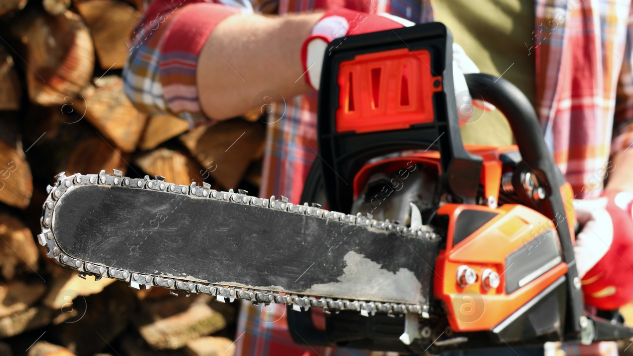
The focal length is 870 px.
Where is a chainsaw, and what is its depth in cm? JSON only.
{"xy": [373, 226], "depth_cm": 83.3}
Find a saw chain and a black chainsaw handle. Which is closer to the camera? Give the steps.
Saw chain: pixel (219, 288), depth ~ 75.5 cm
Black chainsaw handle: pixel (552, 186), depth ~ 94.6 cm
Compare the depths: 75.5 < 94.6
Closer to the camera: saw chain
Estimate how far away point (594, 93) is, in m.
1.242
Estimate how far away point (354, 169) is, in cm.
92.7
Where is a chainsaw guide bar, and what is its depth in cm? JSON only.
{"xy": [236, 245], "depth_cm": 76.1}
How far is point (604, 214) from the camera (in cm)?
108.5
